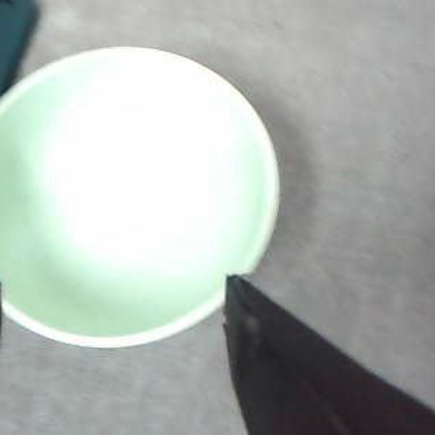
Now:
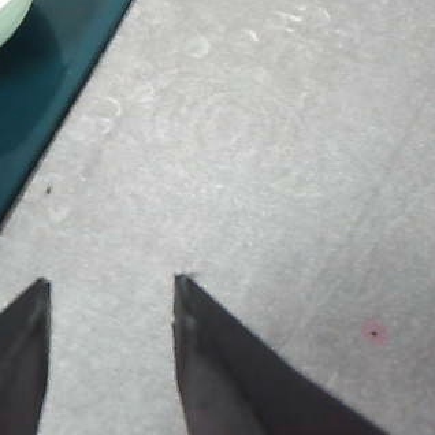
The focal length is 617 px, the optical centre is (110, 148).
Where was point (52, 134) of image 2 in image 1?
out of view
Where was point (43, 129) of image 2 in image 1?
out of view
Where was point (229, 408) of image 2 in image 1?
on the gripper
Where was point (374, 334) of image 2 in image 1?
hidden
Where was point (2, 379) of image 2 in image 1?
on the gripper
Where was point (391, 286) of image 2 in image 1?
hidden
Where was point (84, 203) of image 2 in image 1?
out of view
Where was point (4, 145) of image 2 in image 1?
out of view
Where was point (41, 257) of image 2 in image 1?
out of view
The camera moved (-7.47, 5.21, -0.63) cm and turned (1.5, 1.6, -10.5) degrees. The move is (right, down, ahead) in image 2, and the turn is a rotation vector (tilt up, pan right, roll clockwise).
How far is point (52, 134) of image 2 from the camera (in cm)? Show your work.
In image 1: out of view, so can't triangulate
Depth by eye ~ 31.5 cm
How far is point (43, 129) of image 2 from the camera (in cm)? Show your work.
In image 1: out of view, so can't triangulate
Depth by eye ~ 31.2 cm
